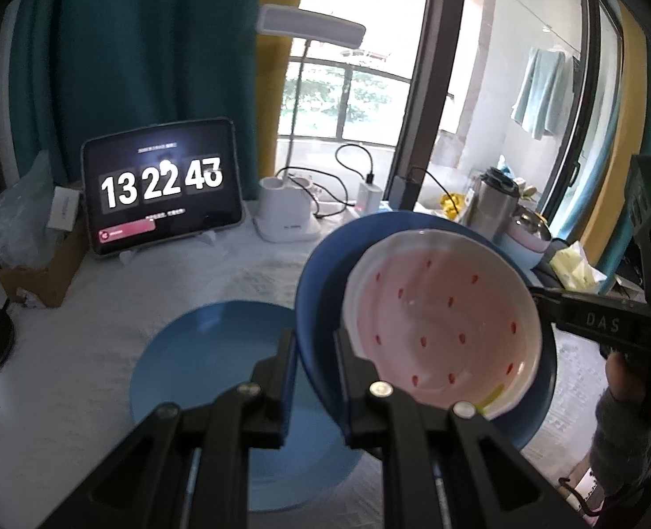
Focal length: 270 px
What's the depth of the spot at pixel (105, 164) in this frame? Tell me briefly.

It's 10.5 inches away.

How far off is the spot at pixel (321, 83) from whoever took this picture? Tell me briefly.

64.4 inches or so.

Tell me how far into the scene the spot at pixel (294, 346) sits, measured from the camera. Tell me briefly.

Around 4.1 inches.

